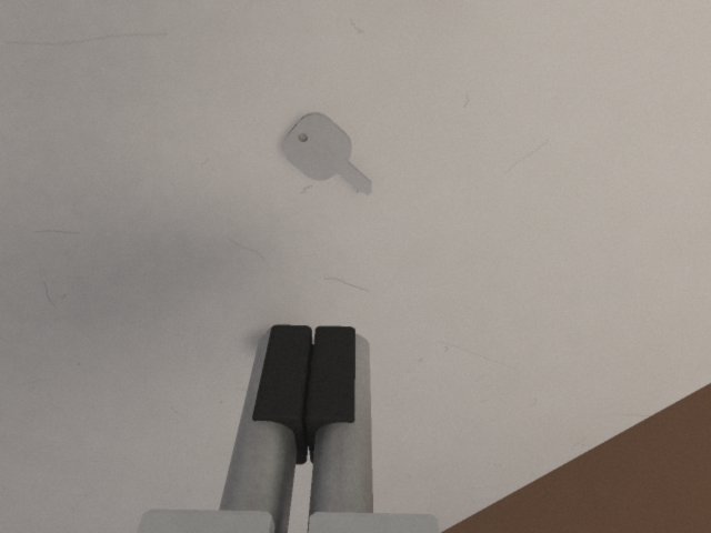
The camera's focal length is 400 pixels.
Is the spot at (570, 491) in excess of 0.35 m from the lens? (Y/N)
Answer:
Y
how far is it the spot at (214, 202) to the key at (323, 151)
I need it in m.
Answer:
My estimate is 0.062 m.
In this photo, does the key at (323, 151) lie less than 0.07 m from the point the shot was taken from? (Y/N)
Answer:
N
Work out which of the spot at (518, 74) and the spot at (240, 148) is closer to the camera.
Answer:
The spot at (518, 74) is in front.
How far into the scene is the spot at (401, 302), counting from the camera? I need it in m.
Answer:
0.233 m from the camera.
